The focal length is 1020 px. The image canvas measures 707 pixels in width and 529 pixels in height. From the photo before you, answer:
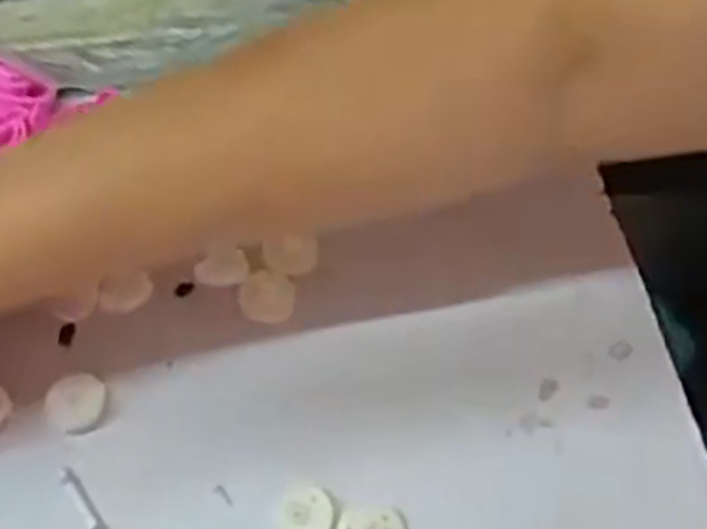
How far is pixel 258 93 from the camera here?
0.33 m

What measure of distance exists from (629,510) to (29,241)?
22.7 centimetres

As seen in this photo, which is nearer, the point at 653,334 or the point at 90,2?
the point at 653,334

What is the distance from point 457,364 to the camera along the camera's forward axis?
0.41 m

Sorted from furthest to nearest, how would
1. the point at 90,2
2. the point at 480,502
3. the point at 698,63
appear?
the point at 90,2, the point at 480,502, the point at 698,63

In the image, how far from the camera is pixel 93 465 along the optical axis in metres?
0.39

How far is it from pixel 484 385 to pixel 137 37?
25.3 cm

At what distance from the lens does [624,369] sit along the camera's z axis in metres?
0.40

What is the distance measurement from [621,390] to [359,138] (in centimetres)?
14.4

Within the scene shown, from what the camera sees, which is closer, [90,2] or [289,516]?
[289,516]

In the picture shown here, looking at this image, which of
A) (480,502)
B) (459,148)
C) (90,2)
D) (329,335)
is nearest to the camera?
(459,148)

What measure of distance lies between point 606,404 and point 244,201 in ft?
0.51

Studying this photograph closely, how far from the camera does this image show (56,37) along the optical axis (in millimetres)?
511

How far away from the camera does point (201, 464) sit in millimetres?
387

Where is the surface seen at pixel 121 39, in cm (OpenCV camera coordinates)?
(-12.0, -11.6, 50.9)

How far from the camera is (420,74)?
324mm

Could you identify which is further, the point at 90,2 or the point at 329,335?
the point at 90,2

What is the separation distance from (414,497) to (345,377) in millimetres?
55

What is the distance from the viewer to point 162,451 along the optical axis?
1.279 feet

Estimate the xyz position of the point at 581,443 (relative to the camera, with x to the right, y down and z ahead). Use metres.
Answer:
(0.082, 0.064, 0.385)

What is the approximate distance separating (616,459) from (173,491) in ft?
0.53

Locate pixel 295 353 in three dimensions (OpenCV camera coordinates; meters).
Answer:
(-0.023, 0.035, 0.412)

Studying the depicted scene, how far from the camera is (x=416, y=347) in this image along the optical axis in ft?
1.35
